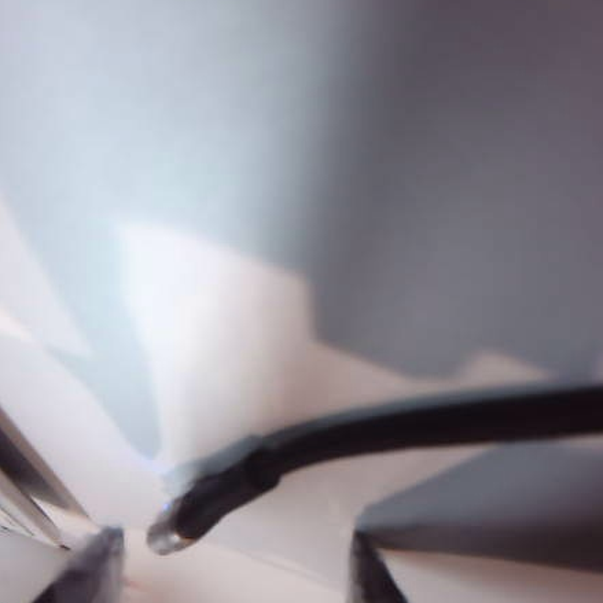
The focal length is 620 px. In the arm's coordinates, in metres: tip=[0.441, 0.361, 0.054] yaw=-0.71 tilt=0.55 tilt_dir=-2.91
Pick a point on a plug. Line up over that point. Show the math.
Plug: pixel (171, 526)
Going straight down, the gripper lands at: (236, 529)
Gap right in the image ~ -0.011 m
Gap up in the image ~ -0.003 m
Image right, in the arm's axes = (cos(yaw), sin(yaw)) = (cos(-0.71), sin(-0.71)) = (0.758, -0.652)
Image up, in the arm's axes = (-sin(yaw), cos(yaw)) = (0.652, 0.758)
Move = gap right * image right + gap up * image up = -0.011 * (0.758, -0.652) + (-0.003) * (0.652, 0.758) = (-0.010, 0.005) m
Target = tip + move = (0.441, 0.361) + (-0.010, 0.005) = (0.431, 0.366) m
Distance to move = sqrt((-0.010)**2 + 0.005**2) = 0.011 m
Lined up before moving (within 0.02 m)? 0.011 < 0.02, so yes
